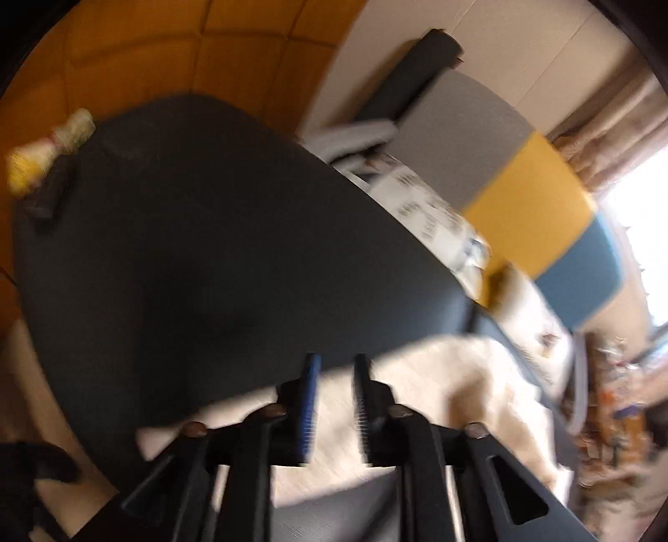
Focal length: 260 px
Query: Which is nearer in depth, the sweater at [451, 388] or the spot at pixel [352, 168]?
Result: sweater at [451, 388]
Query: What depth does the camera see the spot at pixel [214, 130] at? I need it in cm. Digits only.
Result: 39.7
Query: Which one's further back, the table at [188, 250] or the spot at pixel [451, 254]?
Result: spot at pixel [451, 254]
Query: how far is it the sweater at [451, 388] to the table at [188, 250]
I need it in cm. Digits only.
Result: 37.7
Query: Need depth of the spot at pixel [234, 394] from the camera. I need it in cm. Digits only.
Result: 21.8
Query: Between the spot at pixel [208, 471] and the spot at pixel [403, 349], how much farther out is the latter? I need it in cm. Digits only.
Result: 27.1
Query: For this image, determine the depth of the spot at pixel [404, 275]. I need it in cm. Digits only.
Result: 39.7
